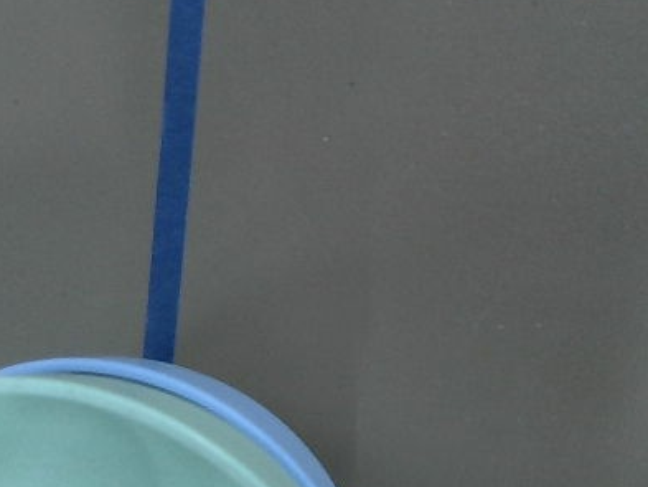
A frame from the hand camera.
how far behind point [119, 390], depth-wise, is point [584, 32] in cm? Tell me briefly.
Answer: About 3.0 centimetres.
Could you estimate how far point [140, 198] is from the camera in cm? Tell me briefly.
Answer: Close to 22.3 centimetres.
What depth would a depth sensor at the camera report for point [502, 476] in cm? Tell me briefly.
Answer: Around 20.8 centimetres.
